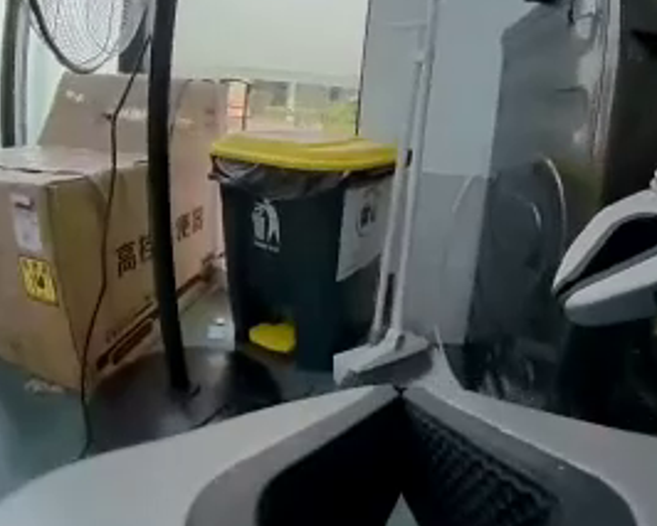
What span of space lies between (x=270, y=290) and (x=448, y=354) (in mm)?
482

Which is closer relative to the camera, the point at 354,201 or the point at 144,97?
the point at 354,201

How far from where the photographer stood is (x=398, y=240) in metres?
0.791

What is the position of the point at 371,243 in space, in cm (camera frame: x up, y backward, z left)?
(4.9, -94.4, -10.8)

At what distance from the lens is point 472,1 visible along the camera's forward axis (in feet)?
2.765

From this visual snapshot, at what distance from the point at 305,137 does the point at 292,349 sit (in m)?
0.522

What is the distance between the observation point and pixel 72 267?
712 millimetres

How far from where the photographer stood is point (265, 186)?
74.2cm

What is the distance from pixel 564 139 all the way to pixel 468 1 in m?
0.739

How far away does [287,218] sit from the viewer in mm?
810

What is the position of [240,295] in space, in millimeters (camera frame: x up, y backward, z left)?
(-85, -995, 228)

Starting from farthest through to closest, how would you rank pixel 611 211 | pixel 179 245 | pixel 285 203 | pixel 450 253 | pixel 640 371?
pixel 179 245
pixel 450 253
pixel 285 203
pixel 640 371
pixel 611 211

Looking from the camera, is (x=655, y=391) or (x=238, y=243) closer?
(x=655, y=391)

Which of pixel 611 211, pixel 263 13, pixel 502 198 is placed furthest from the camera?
pixel 263 13

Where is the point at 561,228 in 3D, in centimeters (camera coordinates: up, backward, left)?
(3.8, -41.4, -29.5)

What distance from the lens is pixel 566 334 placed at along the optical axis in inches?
15.77

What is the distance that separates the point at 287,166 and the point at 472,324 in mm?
588

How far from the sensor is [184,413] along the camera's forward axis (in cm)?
73.3

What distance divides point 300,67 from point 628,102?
3.991 ft

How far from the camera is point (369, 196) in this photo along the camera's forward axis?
84.8 cm

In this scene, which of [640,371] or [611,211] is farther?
[640,371]

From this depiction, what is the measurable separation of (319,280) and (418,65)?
1.645 feet

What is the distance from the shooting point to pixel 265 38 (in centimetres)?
126.4
